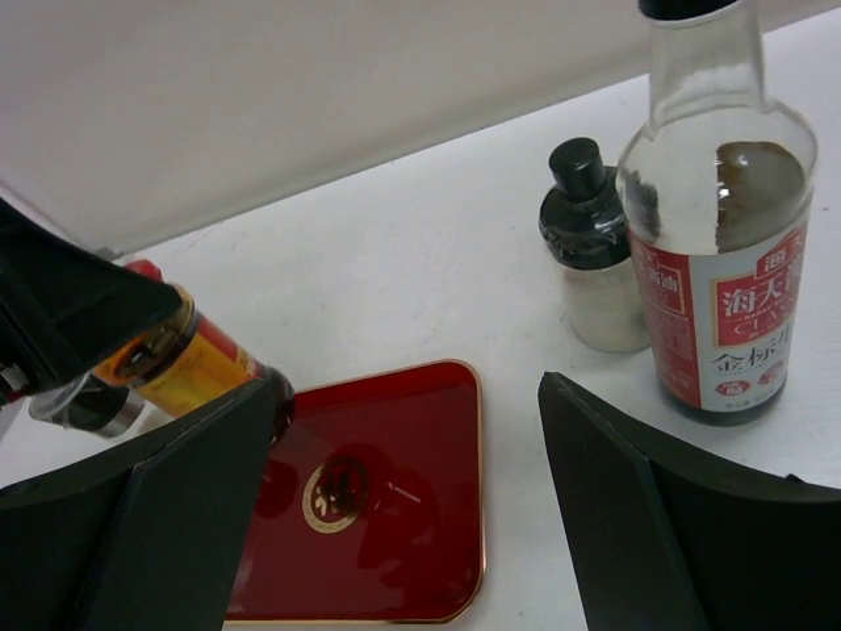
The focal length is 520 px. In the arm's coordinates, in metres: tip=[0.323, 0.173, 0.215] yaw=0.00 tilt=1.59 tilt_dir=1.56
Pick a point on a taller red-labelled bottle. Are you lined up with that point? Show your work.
Taller red-labelled bottle: pixel (714, 183)
Where the gripper would land if it went straight down: (572, 564)
Error right in the image ≈ 0.104 m
Error up in the image ≈ 0.061 m
Image right, in the arm's axes = (cos(yaw), sin(yaw)) = (cos(0.00), sin(0.00)) = (1.000, 0.000)
Image up, in the arm's axes = (-sin(yaw), cos(yaw)) = (0.000, 1.000)
Move = error right × image right + error up × image up = 0.104 × (1.000, 0.000) + 0.061 × (0.000, 1.000) = (0.104, 0.061) m
Target = tip + move = (0.323, 0.173) + (0.104, 0.061) = (0.427, 0.234) m
Distance to move = √(0.104² + 0.061²) = 0.121 m
Lined up (within 0.02 m)? 0.121 ≥ 0.02, so no
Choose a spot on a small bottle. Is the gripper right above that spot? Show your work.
Small bottle: pixel (582, 222)
Where the gripper would land if it went straight down: (572, 564)
Error right in the image ≈ 0.061 m
Error up in the image ≈ 0.129 m
Image right, in the arm's axes = (cos(yaw), sin(yaw)) = (cos(0.00), sin(0.00)) = (1.000, 0.000)
Image up, in the arm's axes = (-sin(yaw), cos(yaw)) = (0.000, 1.000)
Move = error right × image right + error up × image up = 0.061 × (1.000, 0.000) + 0.129 × (0.000, 1.000) = (0.061, 0.129) m
Target = tip + move = (0.323, 0.173) + (0.061, 0.129) = (0.384, 0.302) m
Distance to move = √(0.061² + 0.129²) = 0.143 m
Lined up (within 0.02 m)? 0.143 ≥ 0.02, so no
